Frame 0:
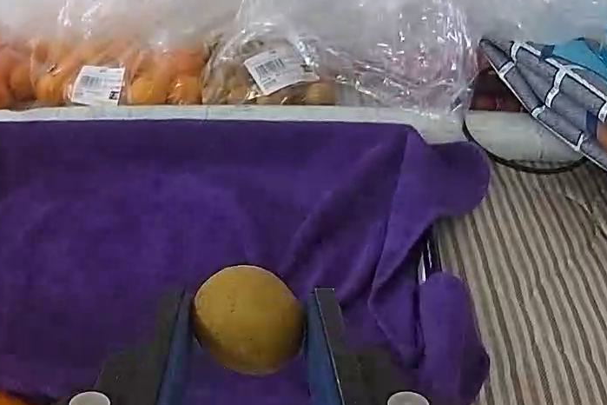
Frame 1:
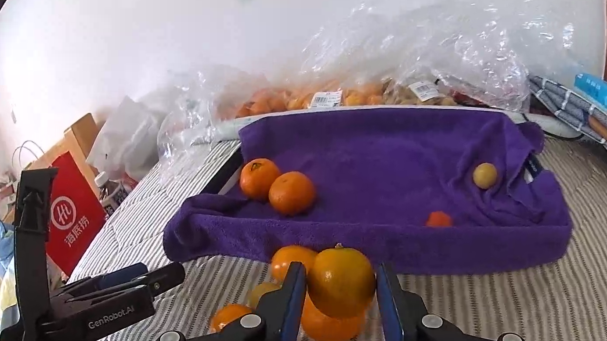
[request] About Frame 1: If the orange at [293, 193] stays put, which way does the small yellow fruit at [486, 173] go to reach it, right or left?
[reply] left
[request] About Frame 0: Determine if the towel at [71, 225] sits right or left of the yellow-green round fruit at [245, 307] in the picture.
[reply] left
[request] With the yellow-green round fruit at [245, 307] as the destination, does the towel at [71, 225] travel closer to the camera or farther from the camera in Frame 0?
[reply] closer
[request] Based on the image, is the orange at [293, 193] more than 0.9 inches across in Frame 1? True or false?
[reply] true
